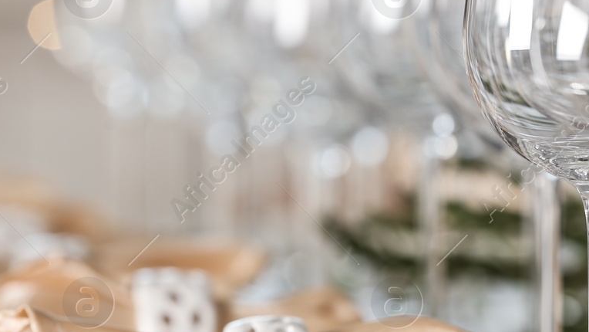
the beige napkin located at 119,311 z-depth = 36.3 in.
